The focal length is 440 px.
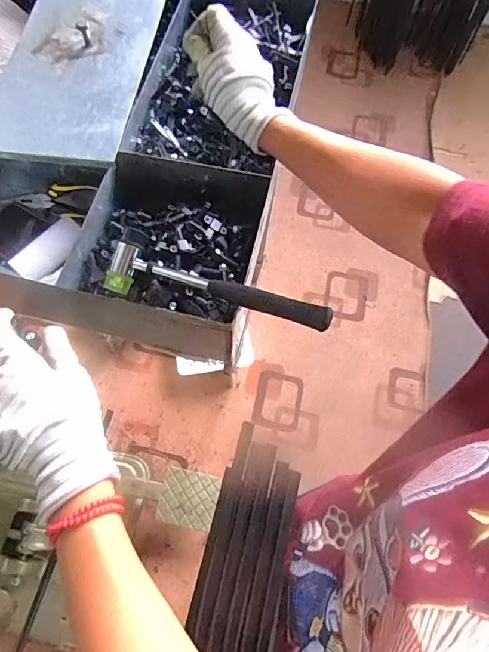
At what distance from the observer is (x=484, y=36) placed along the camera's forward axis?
2.169 metres

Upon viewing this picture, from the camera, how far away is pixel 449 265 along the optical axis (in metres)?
0.344

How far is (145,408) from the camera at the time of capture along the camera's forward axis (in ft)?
4.377

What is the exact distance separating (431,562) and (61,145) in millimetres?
565

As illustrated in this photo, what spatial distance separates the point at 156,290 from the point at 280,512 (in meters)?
0.287

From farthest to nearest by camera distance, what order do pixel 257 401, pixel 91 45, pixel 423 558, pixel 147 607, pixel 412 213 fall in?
pixel 257 401 → pixel 91 45 → pixel 412 213 → pixel 147 607 → pixel 423 558

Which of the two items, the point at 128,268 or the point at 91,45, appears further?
the point at 91,45

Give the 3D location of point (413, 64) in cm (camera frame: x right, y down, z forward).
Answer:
(77.8, -122.7, 214.0)

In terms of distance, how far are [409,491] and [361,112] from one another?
2108 mm

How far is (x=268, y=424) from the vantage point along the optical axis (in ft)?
4.385

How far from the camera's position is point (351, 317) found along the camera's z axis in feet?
5.050

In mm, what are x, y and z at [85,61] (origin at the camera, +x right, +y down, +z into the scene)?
(-226, -370, 600)

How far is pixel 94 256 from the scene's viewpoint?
0.526 m

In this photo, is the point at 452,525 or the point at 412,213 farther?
the point at 412,213

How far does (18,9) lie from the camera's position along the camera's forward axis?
58.62 inches

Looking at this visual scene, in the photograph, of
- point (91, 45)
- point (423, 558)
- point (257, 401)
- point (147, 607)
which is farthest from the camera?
point (257, 401)

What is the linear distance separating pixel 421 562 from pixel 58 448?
223 mm

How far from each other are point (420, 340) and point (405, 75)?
4.448 feet

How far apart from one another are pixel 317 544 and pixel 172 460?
3.333 feet

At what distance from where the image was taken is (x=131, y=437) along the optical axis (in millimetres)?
1296

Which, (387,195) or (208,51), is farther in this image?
(208,51)

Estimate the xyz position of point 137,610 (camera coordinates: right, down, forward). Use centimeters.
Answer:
(-6.4, 16.7, 25.2)

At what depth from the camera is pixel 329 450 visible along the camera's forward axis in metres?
1.323
